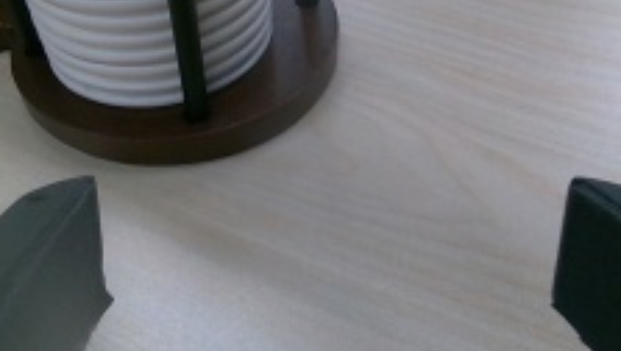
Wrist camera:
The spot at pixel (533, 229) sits 15.9cm from the camera.
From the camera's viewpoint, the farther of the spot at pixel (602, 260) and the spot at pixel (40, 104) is the spot at pixel (40, 104).
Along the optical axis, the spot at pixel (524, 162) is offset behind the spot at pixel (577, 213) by 8.3cm.
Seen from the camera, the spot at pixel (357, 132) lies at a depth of 18.2cm.
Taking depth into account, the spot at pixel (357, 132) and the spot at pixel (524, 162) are 4.8cm apart.
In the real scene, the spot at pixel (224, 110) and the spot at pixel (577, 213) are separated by 10.4cm, point to point.
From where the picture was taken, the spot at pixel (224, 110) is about 17.1cm away.
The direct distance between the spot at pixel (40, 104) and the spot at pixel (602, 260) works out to 15.3cm.
